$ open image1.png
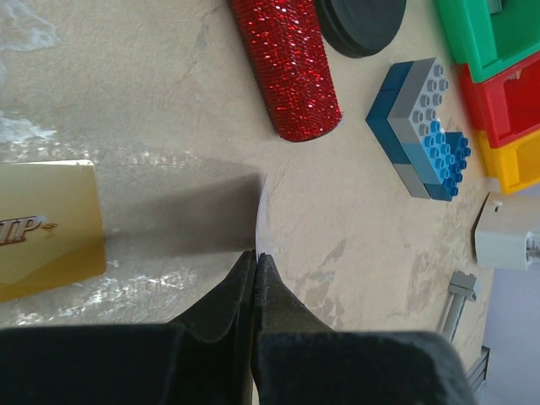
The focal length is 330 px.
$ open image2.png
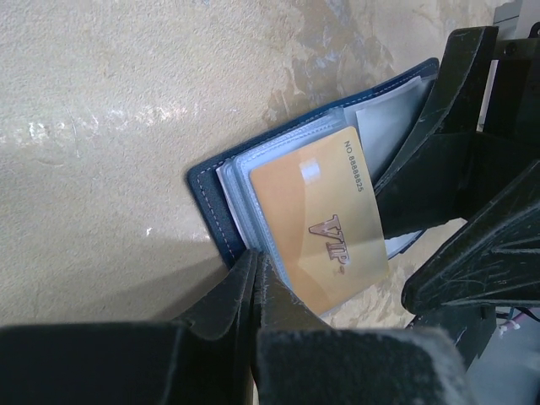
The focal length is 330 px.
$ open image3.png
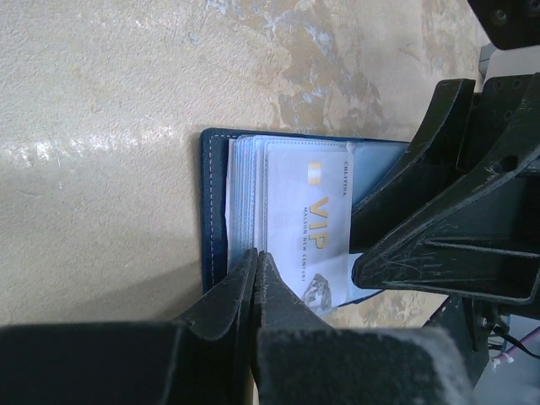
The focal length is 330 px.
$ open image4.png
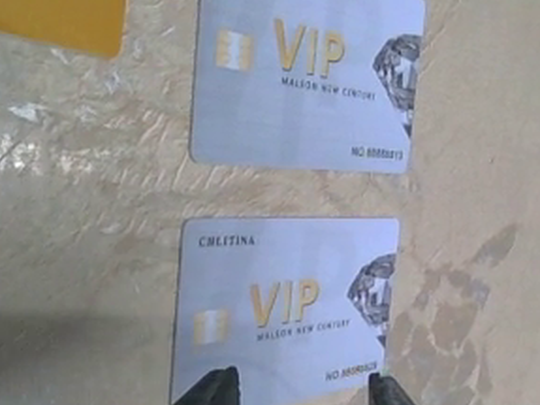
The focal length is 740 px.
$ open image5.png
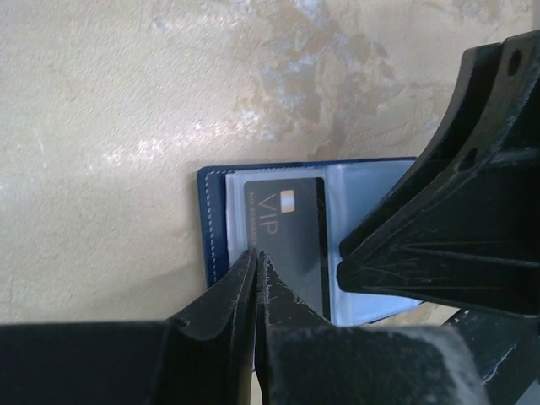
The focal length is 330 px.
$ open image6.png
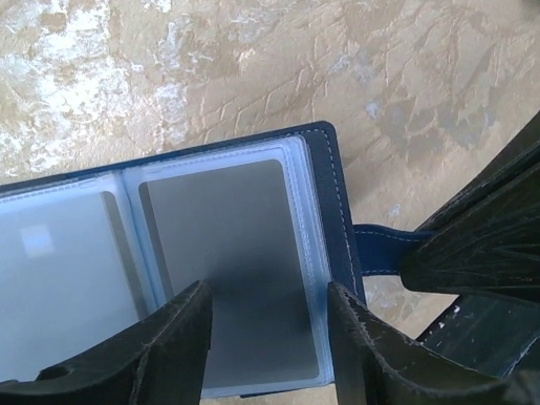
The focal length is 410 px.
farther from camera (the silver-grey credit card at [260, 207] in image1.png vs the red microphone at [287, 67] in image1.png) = silver-grey credit card
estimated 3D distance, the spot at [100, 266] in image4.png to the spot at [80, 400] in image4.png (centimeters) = 3.0
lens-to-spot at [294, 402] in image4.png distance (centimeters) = 21.0
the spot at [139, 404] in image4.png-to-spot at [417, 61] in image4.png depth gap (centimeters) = 5.5
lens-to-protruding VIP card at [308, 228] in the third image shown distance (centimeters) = 16.3
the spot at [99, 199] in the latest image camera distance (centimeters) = 15.0
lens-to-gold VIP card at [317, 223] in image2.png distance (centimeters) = 15.0
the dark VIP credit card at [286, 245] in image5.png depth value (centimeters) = 17.0
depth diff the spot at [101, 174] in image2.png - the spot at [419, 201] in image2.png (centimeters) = -5.8
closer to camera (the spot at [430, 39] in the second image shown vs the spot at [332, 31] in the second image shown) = spot at [332, 31] in the second image shown
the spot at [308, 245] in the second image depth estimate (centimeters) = 15.1
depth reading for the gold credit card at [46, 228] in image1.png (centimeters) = 13.4
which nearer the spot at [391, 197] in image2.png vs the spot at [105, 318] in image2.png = spot at [105, 318] in image2.png
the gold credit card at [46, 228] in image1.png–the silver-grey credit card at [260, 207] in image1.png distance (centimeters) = 11.0
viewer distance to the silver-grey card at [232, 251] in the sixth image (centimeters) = 14.9
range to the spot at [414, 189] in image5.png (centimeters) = 16.0
